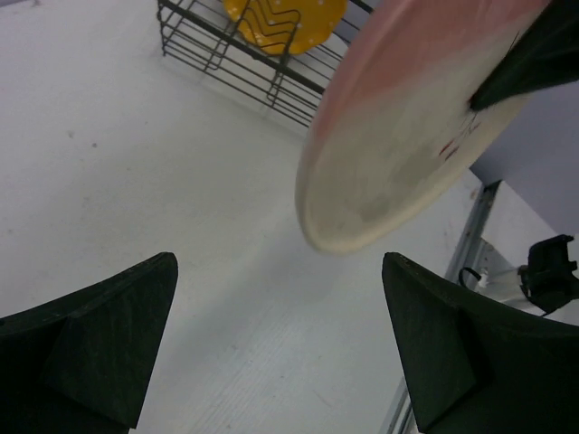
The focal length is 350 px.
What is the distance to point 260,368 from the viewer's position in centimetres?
39.6

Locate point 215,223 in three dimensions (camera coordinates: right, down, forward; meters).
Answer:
(-0.095, 0.002, 0.440)

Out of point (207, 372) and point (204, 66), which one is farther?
point (204, 66)

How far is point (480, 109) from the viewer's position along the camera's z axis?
8.37 inches

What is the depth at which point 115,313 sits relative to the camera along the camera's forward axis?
99 mm

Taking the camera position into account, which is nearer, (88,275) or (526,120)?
(88,275)

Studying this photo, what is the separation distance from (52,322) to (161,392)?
1.035 feet

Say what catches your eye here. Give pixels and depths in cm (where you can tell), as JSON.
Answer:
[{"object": "wire rack", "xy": [244, 60]}, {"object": "yellow-orange plate", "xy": [285, 18], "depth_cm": 55.8}, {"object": "metal rail", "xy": [470, 244], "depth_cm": 65.0}]

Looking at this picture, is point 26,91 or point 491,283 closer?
point 26,91

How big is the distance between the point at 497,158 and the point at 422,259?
1.101 ft

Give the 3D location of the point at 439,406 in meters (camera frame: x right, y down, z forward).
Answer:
(0.039, 0.048, 0.092)

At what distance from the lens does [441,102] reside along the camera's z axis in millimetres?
186

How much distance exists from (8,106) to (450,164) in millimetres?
455

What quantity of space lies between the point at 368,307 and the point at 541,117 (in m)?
0.51

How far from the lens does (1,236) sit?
334 mm

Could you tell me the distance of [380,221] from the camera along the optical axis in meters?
0.27

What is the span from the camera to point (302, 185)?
0.15 m

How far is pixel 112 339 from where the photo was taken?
97 millimetres
